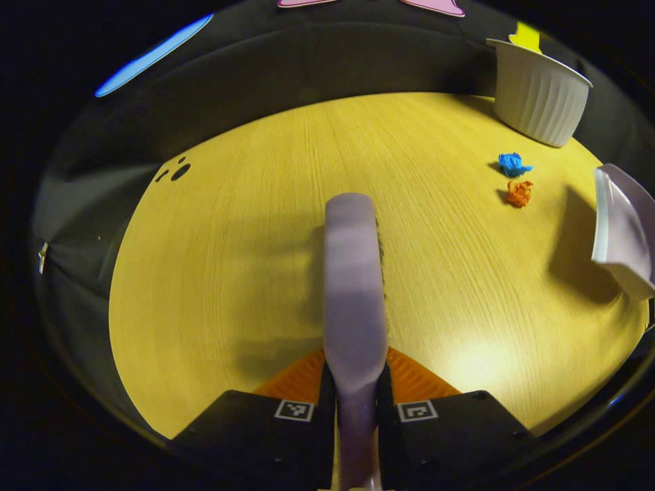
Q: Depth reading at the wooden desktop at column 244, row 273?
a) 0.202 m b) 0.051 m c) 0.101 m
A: a)
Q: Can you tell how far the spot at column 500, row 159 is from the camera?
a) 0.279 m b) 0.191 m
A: b)
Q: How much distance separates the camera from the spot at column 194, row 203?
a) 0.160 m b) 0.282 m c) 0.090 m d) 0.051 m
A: b)
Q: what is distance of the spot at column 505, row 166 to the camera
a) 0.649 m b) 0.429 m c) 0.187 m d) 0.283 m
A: c)
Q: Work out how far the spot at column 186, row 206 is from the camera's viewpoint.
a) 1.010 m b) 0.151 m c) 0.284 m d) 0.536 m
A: c)
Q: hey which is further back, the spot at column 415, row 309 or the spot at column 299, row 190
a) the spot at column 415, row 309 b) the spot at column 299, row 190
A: b)
